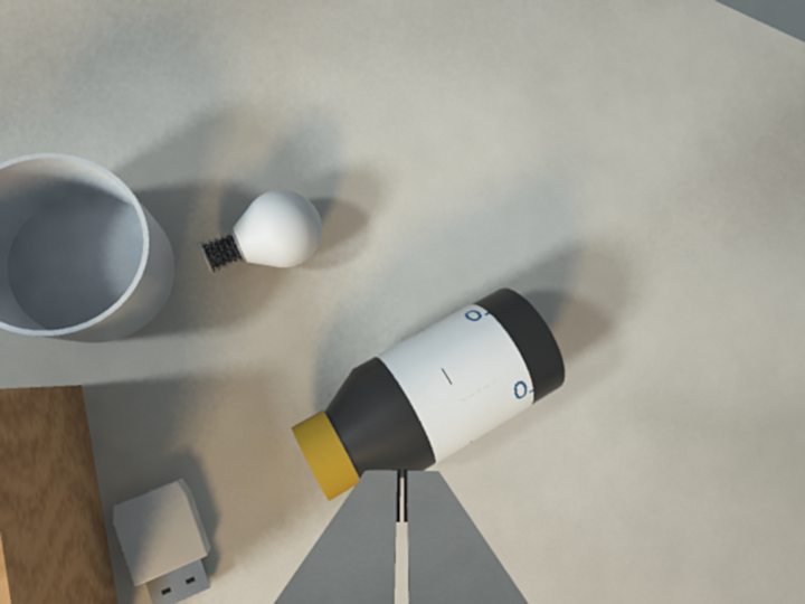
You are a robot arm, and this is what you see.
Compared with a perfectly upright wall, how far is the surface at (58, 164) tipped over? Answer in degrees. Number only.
0

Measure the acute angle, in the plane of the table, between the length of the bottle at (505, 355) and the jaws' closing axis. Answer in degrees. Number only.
29

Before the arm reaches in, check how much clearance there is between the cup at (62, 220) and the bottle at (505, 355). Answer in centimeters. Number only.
6.9

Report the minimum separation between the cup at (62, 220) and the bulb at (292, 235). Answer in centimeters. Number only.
1.2

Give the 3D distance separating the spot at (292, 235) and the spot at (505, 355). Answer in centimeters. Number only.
9.0

